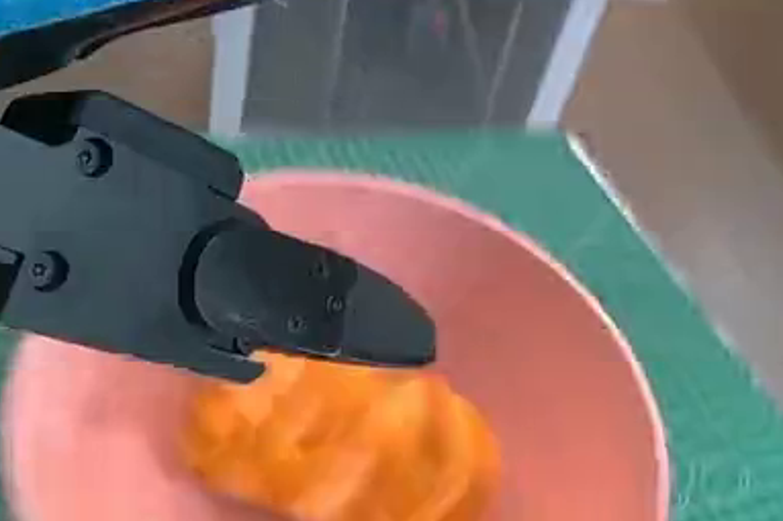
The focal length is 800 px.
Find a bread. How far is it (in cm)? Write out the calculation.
Pixel: (354, 450)
Edges: (197, 393), (498, 493)
Apparent size = √((498 − 197)² + (493 − 393)²) = 317 px
Real size ≈ 10.5 cm
Depth = focal length × real size / apparent size = 800 × 10.5 / 317 = 26.5 cm
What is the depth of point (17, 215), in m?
0.080
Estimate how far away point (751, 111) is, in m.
2.047
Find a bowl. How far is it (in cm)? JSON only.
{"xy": [567, 350], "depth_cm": 28.6}
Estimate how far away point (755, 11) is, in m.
2.606
